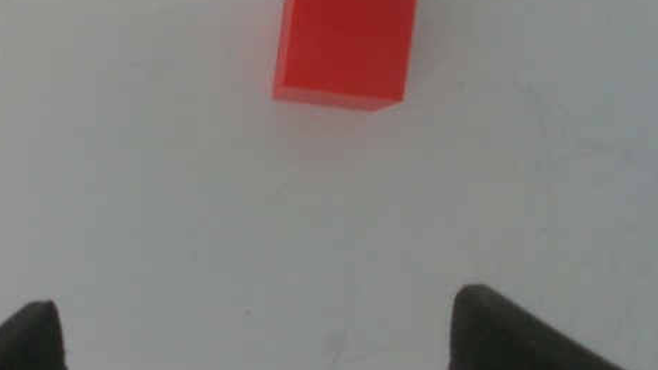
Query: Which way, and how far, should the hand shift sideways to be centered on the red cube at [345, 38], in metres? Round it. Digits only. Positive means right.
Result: 0.04
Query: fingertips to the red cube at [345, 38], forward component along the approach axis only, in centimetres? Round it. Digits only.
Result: 16
